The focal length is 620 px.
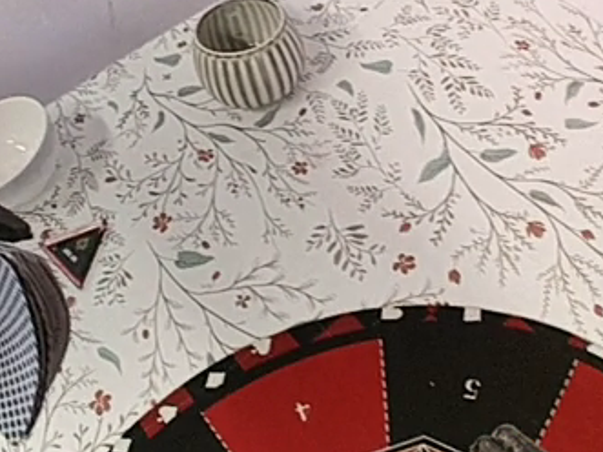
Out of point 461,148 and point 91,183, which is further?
point 91,183

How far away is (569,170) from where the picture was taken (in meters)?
0.475

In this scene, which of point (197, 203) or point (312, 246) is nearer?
point (312, 246)

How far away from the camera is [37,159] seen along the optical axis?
51.1cm

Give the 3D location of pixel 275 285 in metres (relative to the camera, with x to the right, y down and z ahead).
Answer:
(-0.019, 0.045, 0.471)

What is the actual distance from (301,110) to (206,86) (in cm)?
8.9

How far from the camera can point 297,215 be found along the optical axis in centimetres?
50.1

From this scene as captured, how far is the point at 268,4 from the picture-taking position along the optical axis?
54.0cm

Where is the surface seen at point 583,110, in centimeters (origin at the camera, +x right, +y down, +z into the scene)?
(25.0, -9.4, 50.2)

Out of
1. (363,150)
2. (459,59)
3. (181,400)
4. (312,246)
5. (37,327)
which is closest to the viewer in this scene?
(37,327)

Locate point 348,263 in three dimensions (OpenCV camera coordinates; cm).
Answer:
(3.6, 2.8, 47.0)

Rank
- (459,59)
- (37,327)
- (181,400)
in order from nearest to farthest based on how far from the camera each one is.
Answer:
1. (37,327)
2. (181,400)
3. (459,59)

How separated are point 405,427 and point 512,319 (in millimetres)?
105

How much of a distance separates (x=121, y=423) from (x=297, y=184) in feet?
0.781

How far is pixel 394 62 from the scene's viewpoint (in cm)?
57.1

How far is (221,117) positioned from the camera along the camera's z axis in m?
0.575

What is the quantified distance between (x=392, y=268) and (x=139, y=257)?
208 mm

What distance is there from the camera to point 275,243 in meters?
0.491

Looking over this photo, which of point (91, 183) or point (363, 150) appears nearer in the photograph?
point (363, 150)

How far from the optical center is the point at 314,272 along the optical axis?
472 mm

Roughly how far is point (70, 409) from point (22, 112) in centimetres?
29.2

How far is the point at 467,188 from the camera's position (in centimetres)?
48.5
